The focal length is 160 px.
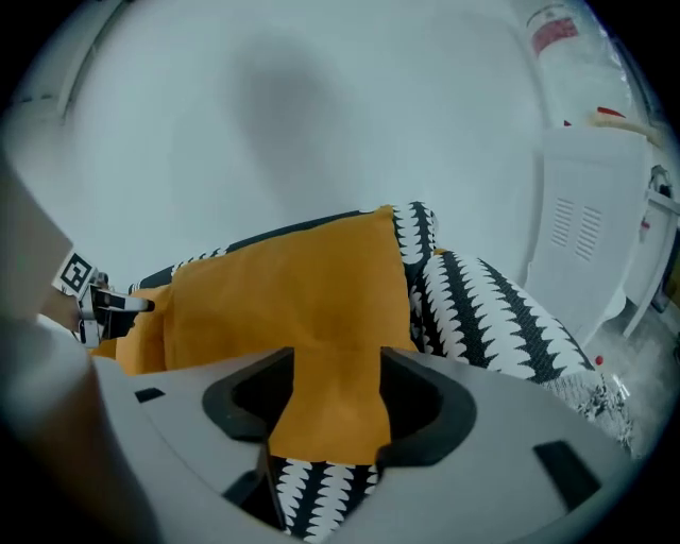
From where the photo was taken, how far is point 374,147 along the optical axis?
11.30 inches

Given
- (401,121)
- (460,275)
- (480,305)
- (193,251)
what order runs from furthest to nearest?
1. (193,251)
2. (401,121)
3. (460,275)
4. (480,305)

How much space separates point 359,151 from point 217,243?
0.46 m

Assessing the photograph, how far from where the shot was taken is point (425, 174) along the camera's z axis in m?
0.30

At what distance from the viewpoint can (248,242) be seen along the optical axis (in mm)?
380

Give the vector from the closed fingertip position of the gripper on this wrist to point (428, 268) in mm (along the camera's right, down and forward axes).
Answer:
(174, -50, 171)

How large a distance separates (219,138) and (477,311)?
0.62m

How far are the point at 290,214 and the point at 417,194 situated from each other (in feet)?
0.97

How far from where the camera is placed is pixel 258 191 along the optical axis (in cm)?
34.2

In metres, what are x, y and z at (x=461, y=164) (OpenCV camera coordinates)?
(0.281, -0.236, 0.279)

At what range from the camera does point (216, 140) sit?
281 mm

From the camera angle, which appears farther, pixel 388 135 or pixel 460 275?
pixel 388 135

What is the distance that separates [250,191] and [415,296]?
439mm

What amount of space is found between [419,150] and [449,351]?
1.239 feet

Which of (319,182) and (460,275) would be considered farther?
(319,182)

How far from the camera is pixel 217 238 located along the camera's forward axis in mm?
401

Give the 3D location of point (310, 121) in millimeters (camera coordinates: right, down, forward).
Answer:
(-61, -308, 269)

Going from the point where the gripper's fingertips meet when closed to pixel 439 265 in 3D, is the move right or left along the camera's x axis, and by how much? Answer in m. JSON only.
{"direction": "right", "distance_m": 0.186}

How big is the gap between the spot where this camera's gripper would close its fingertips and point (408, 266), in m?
0.24

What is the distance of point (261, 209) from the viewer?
361 mm

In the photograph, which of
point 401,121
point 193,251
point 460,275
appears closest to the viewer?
point 460,275

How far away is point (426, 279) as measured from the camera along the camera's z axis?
0.27m

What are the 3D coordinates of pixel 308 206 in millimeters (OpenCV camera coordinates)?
(-71, -138, 353)

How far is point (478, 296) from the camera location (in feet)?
0.56

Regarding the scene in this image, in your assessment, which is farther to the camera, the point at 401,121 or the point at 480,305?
the point at 401,121

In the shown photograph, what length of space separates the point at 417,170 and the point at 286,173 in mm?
290
